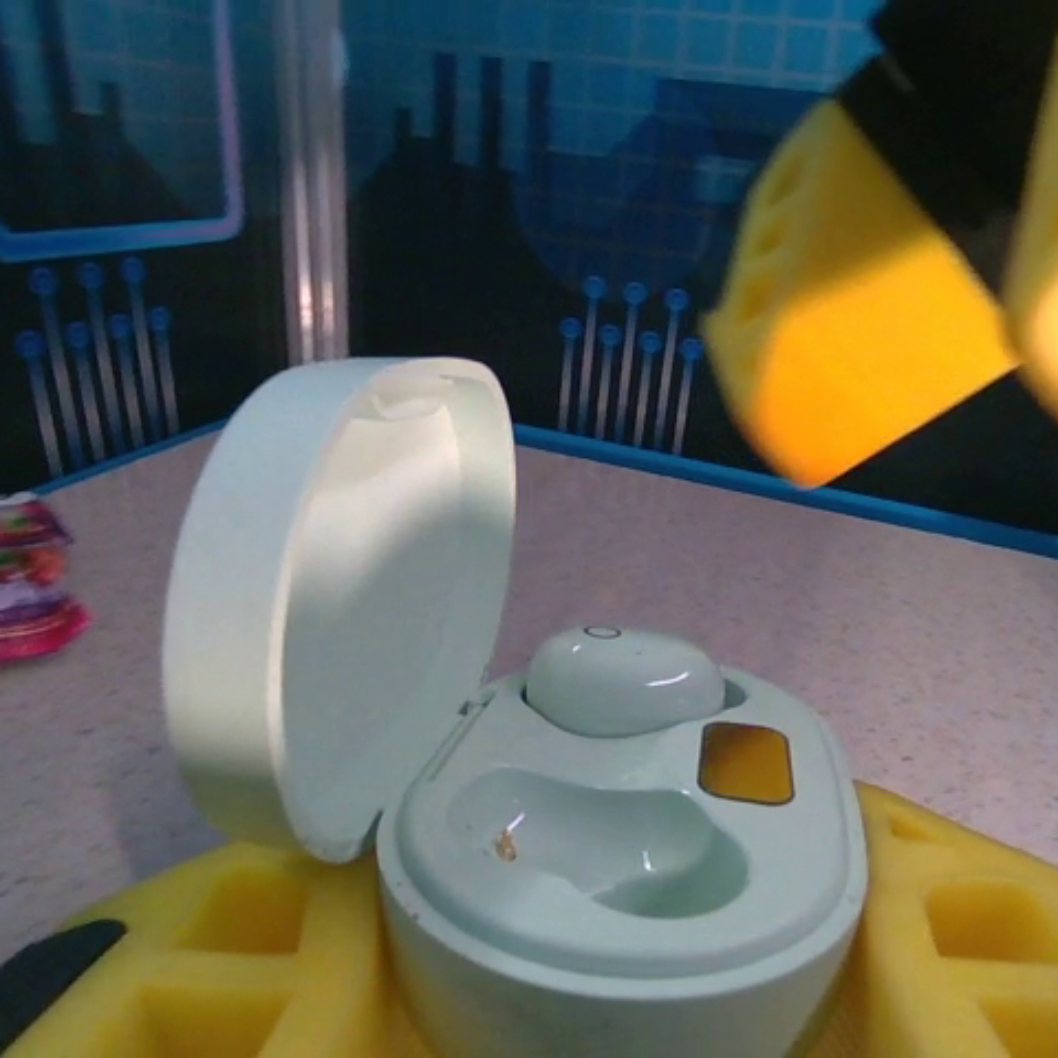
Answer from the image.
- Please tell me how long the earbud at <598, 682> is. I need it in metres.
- ~0.020 metres
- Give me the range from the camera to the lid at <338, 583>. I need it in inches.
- ~2.9 inches
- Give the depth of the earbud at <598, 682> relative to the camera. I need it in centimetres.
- ~8.5 centimetres
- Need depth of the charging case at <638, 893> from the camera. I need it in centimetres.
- ~6.5 centimetres
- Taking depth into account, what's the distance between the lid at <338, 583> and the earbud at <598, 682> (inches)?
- ~1.1 inches
